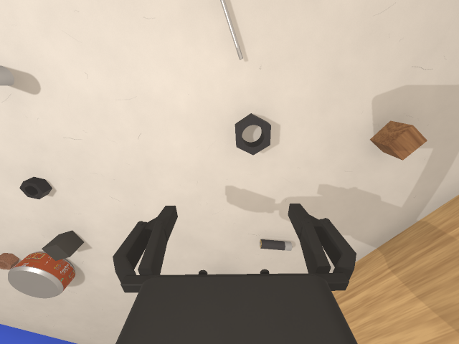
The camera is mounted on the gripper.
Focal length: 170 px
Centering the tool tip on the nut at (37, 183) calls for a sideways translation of 26.0cm left.
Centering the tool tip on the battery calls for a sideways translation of 7.1cm right.
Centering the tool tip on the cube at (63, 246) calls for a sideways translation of 25.8cm left.
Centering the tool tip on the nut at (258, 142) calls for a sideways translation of 3.1cm right.
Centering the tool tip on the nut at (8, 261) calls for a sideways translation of 39.0cm left.
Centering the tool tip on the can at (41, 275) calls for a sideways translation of 30.7cm left.
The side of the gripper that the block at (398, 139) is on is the right.
